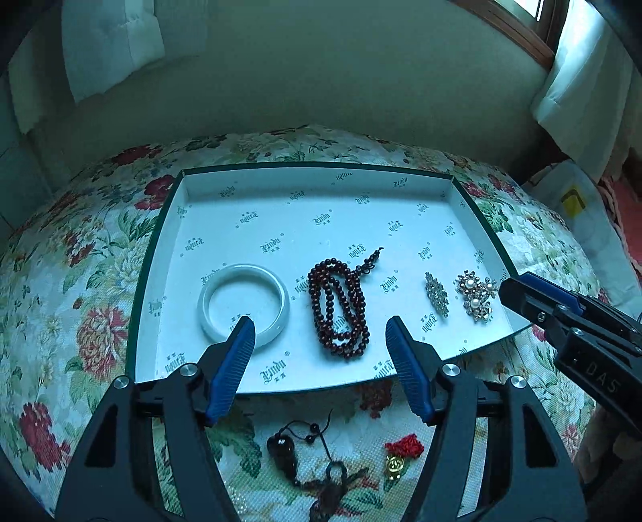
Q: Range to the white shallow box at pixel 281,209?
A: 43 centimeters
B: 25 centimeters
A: B
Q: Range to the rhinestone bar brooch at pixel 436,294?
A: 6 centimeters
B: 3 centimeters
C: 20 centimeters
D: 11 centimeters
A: C
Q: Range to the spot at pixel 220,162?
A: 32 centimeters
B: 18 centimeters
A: A
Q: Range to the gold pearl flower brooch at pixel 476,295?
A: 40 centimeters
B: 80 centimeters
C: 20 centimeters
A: C
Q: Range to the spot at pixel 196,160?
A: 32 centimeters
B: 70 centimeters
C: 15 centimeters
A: A
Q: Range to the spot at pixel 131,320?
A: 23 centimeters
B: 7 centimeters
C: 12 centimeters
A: C
